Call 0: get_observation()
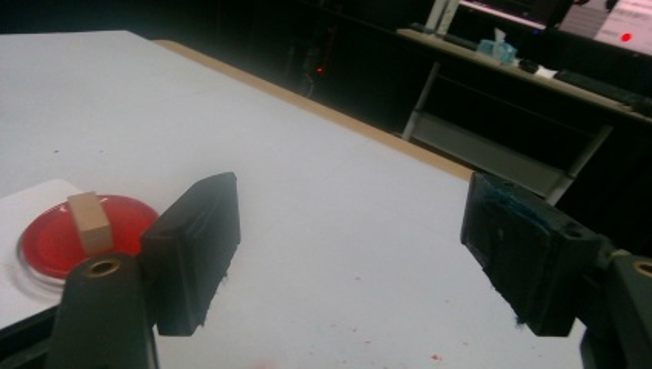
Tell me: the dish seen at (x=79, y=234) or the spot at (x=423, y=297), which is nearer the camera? The dish seen at (x=79, y=234), I think.
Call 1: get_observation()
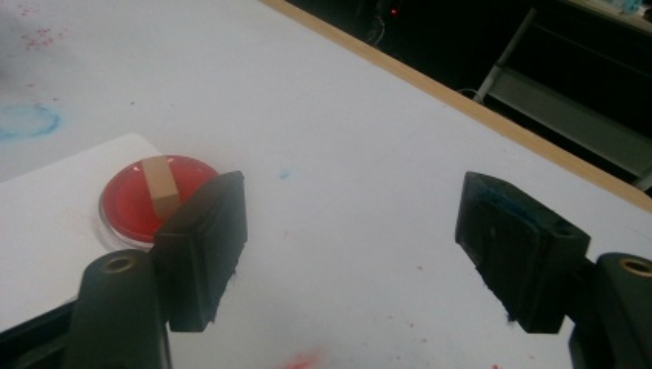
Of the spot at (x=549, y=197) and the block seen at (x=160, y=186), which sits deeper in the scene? The spot at (x=549, y=197) is more distant.
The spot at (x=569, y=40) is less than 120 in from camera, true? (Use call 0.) yes
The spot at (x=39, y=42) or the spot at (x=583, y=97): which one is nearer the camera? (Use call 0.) The spot at (x=39, y=42).
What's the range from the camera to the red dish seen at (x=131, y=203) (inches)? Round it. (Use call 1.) 8 in from the camera.
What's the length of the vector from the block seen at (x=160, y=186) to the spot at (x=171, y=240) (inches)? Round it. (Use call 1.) Approximately 6 in.
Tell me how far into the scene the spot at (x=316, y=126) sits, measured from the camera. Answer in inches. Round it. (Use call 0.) Roughly 19 in.
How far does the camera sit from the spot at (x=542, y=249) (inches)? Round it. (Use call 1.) About 3 in.
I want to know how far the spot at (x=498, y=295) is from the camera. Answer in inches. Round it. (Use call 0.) Roughly 11 in.
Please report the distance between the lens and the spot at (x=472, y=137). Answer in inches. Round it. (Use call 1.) Around 16 in.
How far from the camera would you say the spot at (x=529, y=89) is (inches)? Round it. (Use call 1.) Depth: 58 in.
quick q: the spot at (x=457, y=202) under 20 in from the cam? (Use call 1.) yes
